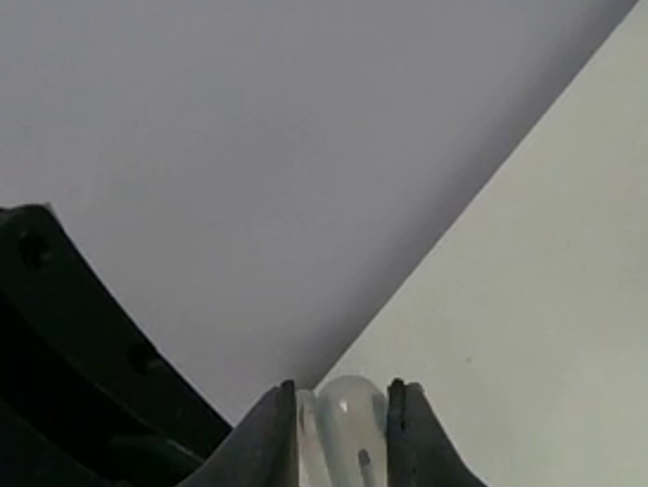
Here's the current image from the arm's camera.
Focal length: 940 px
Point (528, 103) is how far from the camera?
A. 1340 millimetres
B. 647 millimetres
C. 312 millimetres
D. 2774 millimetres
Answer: B
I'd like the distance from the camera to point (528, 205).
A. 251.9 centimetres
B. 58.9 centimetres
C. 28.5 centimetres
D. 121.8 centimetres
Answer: B
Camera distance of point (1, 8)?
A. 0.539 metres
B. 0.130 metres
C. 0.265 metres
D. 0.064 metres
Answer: A
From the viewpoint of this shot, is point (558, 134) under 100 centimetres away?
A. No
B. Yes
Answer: B
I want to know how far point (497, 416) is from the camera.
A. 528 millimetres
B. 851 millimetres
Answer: A
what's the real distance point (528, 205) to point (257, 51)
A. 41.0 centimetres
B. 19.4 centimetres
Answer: B
